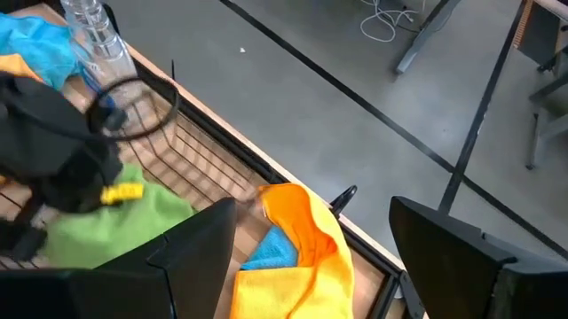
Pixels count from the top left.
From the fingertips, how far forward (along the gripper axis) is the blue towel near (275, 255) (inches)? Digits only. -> 10.7
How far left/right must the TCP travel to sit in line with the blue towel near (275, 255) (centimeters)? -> left 3.1
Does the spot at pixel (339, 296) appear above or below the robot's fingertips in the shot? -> below
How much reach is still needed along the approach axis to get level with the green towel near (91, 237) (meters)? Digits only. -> 0.157
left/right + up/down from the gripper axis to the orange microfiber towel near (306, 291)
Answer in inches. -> right 0.6 and down 10.5
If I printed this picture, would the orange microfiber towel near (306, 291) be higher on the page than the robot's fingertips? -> no
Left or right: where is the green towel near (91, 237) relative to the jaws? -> left
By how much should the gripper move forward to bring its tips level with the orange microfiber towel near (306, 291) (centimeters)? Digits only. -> 22.5
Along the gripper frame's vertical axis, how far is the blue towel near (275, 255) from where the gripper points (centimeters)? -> down 24.0
